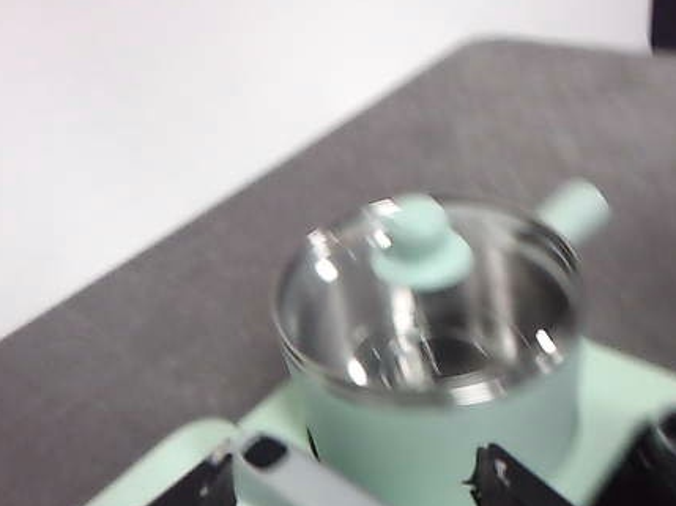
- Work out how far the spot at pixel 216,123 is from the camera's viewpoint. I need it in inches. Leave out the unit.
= 30
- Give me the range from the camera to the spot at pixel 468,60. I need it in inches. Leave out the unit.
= 38
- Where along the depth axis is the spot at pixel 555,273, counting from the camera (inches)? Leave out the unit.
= 15
